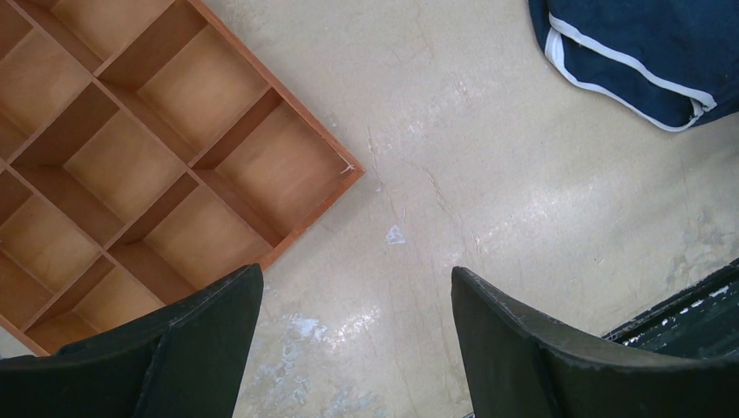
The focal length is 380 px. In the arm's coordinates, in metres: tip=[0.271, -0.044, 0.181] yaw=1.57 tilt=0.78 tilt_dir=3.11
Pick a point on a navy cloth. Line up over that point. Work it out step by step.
Navy cloth: at (675, 34)
Going straight down, the gripper lands at: (358, 227)
Gap right in the image ≈ 0.263 m
Gap up in the image ≈ 0.165 m
Image right, in the arm's axes = (cos(yaw), sin(yaw)) = (cos(1.57), sin(1.57)) = (0.001, 1.000)
Image up, in the arm's axes = (-sin(yaw), cos(yaw)) = (-1.000, 0.001)
Move = gap right × image right + gap up × image up = 0.263 × (0.001, 1.000) + 0.165 × (-1.000, 0.001) = (-0.165, 0.263) m
Goal = tip + move = (0.271, -0.044) + (-0.165, 0.263) = (0.106, 0.219) m
Distance to move = √((-0.165)² + 0.263²) = 0.310 m
Lined up already (within 0.02 m)? 0.310 ≥ 0.02, so no
